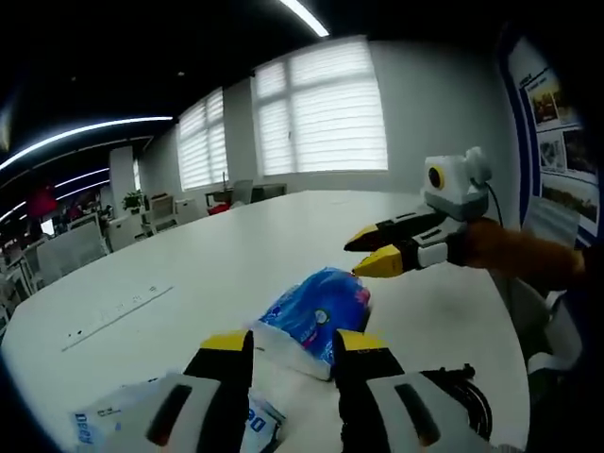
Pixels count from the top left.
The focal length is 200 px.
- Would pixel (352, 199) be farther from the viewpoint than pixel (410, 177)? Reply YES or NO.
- NO
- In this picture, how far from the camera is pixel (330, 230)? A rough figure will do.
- Looks like 0.6 m.
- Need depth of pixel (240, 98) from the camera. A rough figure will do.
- About 2.4 m.
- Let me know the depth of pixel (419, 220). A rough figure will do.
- 0.2 m from the camera.
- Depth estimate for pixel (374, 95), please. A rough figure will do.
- Estimated at 1.6 m.
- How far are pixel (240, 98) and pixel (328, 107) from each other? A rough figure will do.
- Around 1.5 m, point to point.
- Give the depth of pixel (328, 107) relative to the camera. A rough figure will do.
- 1.9 m or so.
